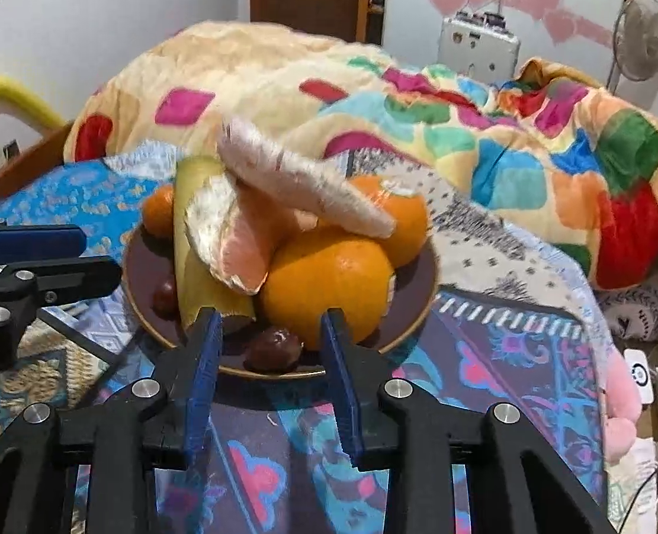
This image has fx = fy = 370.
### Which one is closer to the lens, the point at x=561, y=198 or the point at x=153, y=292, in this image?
point at x=153, y=292

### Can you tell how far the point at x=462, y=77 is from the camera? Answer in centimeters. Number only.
88.8

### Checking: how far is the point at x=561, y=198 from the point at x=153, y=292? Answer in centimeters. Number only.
49.0

